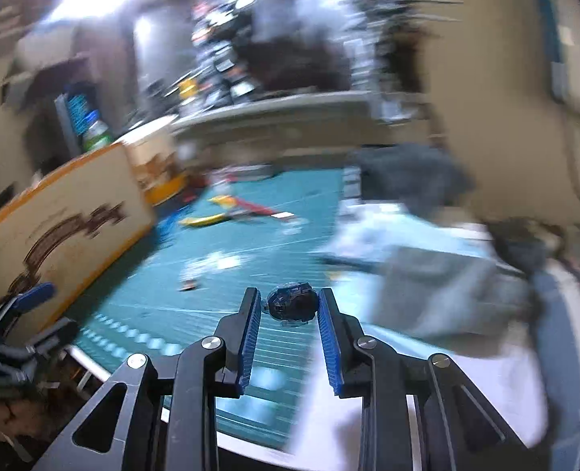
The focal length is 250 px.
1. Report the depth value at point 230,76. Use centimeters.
40.5 cm.
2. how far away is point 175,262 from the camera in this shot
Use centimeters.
28.0 cm.
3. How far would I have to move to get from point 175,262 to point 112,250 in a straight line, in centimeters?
11.9 cm.
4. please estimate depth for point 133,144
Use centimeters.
34.5 cm.
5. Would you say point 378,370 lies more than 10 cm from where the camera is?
Nope.
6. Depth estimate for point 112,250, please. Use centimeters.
29.3 cm.
